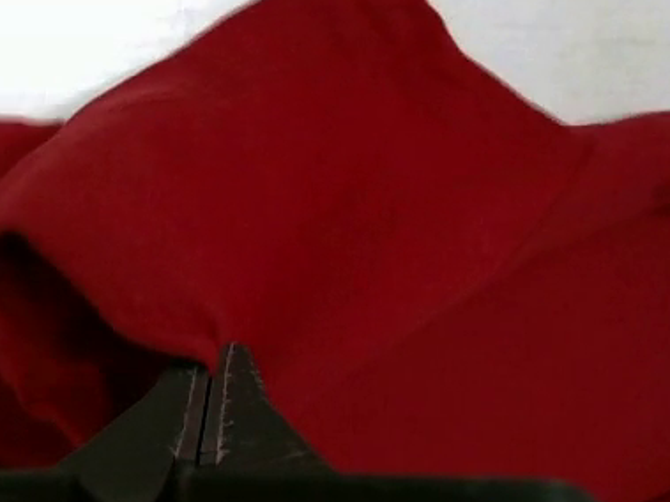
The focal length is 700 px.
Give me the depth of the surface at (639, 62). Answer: Approx. 321 millimetres.
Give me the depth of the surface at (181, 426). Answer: Approx. 94 millimetres.
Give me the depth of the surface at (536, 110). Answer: Approx. 276 millimetres.
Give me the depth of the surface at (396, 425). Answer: Approx. 268 millimetres.
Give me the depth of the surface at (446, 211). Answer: Approx. 248 millimetres.
